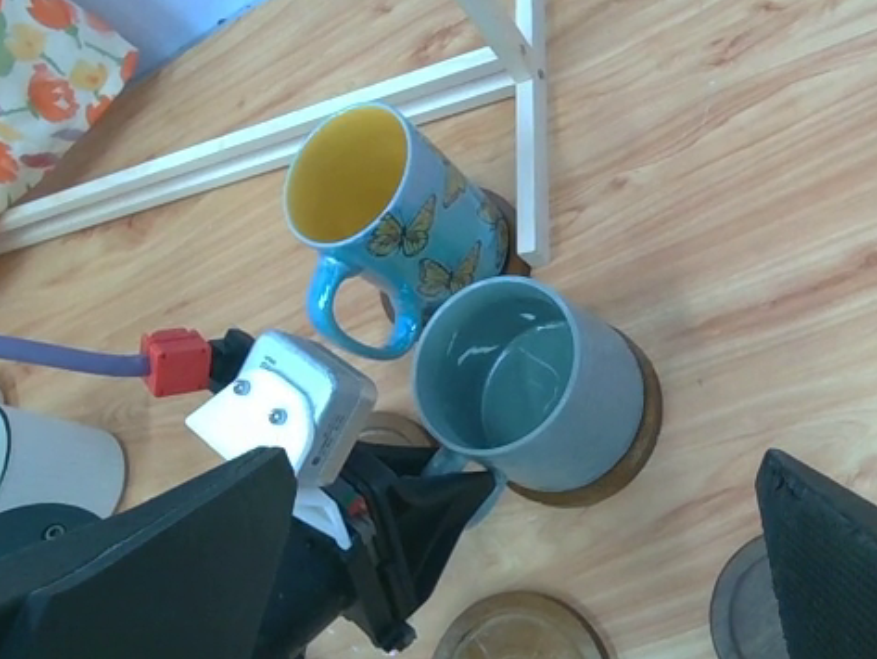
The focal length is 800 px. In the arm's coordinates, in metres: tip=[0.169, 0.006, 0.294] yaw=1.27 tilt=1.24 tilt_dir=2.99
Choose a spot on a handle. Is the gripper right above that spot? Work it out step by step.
Handle: at (332, 271)
Where the gripper would land: (774, 575)
Offset right in the image ≈ -0.195 m
Offset up in the image ≈ 0.154 m
Image right, in the arm's axes = (cos(yaw), sin(yaw)) = (cos(1.27), sin(1.27)) = (0.296, 0.955)
Image up, in the arm's axes = (-sin(yaw), cos(yaw)) = (-0.955, 0.296)
Move = offset right × image right + offset up × image up = -0.195 × (0.296, 0.955) + 0.154 × (-0.955, 0.296) = (-0.205, -0.141) m
New position = tip + move = (0.169, 0.006) + (-0.205, -0.141) = (-0.036, -0.135) m
Distance to move = √((-0.205)² + (-0.141)²) = 0.249 m
Lined up (within 0.02 m)? 0.249 ≥ 0.02, so no
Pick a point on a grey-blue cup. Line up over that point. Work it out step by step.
Grey-blue cup: at (523, 366)
Where the gripper would land: (774, 575)
Offset right in the image ≈ -0.124 m
Offset up in the image ≈ 0.119 m
Image right, in the arm's axes = (cos(yaw), sin(yaw)) = (cos(1.27), sin(1.27)) = (0.296, 0.955)
Image up, in the arm's axes = (-sin(yaw), cos(yaw)) = (-0.955, 0.296)
Move = offset right × image right + offset up × image up = -0.124 × (0.296, 0.955) + 0.119 × (-0.955, 0.296) = (-0.150, -0.083) m
New position = tip + move = (0.169, 0.006) + (-0.150, -0.083) = (0.019, -0.077) m
Distance to move = √((-0.150)² + (-0.083)²) = 0.171 m
Lined up before moving (within 0.02 m)? 0.171 ≥ 0.02, so no
